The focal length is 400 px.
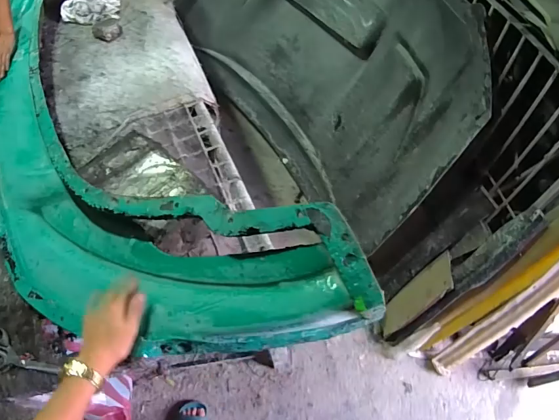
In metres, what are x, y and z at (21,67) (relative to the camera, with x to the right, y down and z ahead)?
(-0.786, -0.483, 1.027)

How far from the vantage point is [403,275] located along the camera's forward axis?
1482mm

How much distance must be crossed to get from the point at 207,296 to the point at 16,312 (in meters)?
0.426

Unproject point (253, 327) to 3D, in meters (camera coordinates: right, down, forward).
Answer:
(-0.032, 0.154, 0.515)

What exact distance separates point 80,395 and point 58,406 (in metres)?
0.039

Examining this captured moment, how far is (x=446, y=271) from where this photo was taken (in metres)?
1.317

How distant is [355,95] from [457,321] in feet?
3.014

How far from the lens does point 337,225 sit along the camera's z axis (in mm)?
488

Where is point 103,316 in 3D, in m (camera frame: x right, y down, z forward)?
(-0.246, 0.149, 0.513)

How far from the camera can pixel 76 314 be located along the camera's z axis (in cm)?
58.3

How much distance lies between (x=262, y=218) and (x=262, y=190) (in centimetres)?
137.0

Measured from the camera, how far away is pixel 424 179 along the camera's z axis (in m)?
1.267

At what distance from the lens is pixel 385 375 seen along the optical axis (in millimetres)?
1447

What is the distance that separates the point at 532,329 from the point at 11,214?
1.754m

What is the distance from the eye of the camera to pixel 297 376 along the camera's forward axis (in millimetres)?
1417

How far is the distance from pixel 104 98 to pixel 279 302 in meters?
0.800

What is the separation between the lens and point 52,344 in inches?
24.52

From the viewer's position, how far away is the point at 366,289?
0.460 metres
